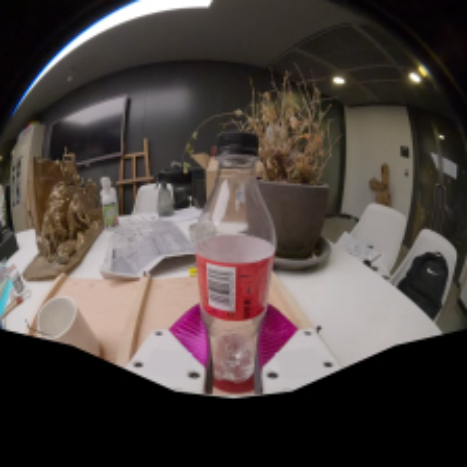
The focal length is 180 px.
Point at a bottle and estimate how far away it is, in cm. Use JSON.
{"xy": [234, 236], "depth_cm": 8.9}
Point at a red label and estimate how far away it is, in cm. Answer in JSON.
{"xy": [228, 290], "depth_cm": 9.4}
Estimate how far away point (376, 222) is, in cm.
97.4
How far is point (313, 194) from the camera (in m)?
0.362
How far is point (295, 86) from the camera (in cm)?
223.4
